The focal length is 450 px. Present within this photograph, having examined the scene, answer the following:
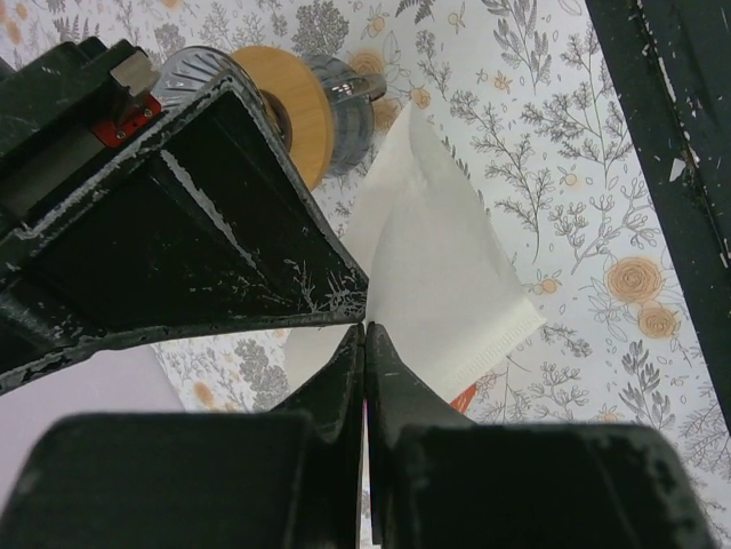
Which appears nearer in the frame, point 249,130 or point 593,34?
point 249,130

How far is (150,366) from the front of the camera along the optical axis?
71.3 centimetres

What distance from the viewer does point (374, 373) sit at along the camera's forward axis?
3.94 inches

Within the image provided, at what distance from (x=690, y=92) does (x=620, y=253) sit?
12.2 cm

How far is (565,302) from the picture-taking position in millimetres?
393

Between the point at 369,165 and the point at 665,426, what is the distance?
14.02 inches

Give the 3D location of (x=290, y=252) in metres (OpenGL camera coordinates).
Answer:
(-0.023, 0.007, -0.129)

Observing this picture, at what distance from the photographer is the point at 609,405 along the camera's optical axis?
40.6 centimetres

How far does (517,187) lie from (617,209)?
7.9cm

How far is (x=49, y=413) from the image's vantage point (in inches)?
23.32

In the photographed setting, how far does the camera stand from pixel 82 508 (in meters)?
0.030

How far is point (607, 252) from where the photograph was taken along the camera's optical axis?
36.4 cm

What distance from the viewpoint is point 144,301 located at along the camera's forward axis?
11.2cm

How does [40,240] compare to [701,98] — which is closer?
[40,240]

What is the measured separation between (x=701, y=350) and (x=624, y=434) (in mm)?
411

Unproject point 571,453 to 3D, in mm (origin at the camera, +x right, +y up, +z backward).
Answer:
(14, -13, -32)

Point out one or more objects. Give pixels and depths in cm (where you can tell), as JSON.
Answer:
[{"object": "ribbed dark cone", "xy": [192, 71], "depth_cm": 30.1}, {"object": "filter", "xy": [440, 286]}, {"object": "amber-brown ring", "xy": [303, 109]}]
